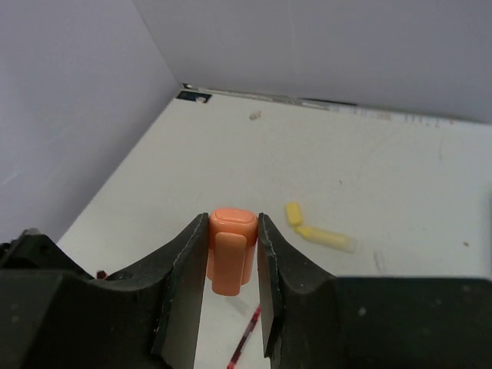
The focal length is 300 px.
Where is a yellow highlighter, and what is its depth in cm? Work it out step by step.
Position in the image: (327, 239)
Edges: (295, 230), (356, 246)
Apparent span = sqrt((356 - 295)^2 + (246 - 230)^2) = 63 px
Actual span: about 9.8 cm
Depth = focal length * actual span / apparent span = 300 * 9.8 / 63 = 46.7 cm
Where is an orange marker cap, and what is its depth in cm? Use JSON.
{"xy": [232, 249], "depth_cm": 13.9}
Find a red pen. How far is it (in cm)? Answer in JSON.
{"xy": [244, 338], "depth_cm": 43.7}
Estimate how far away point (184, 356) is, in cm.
8.9
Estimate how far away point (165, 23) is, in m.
0.70
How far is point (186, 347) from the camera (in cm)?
9.0
